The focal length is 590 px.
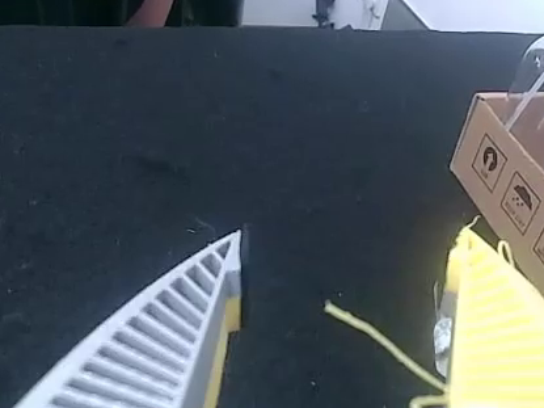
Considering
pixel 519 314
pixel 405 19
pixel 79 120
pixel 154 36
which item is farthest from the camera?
pixel 405 19

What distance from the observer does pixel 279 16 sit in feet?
5.752

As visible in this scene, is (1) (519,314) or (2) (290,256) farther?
(2) (290,256)

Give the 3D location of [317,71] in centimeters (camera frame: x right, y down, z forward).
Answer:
(3.5, -10.1, 44.6)

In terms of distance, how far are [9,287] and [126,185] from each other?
3.18 inches

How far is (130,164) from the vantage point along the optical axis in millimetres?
338

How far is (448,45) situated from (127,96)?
0.287 meters

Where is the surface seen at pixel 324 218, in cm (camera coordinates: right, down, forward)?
(2.8, 0.8, 32.0)

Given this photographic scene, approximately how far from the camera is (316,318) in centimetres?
26.9

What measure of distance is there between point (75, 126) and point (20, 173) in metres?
0.050

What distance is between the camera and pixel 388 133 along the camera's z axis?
1.283ft

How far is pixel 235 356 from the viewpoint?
0.251m

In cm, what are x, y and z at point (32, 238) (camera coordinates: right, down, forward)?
(-11.2, 1.5, 29.0)

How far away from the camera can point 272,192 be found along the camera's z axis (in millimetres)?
333

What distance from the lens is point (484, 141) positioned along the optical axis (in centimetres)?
32.0

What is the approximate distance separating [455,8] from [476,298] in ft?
3.919

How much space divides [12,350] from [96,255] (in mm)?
56

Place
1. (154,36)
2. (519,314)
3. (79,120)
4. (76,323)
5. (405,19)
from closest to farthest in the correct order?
(519,314) → (76,323) → (79,120) → (154,36) → (405,19)

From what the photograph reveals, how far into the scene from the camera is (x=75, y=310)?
0.261m

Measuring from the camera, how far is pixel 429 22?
1.275 m

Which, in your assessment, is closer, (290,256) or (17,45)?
(290,256)

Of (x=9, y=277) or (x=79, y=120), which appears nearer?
(x=9, y=277)
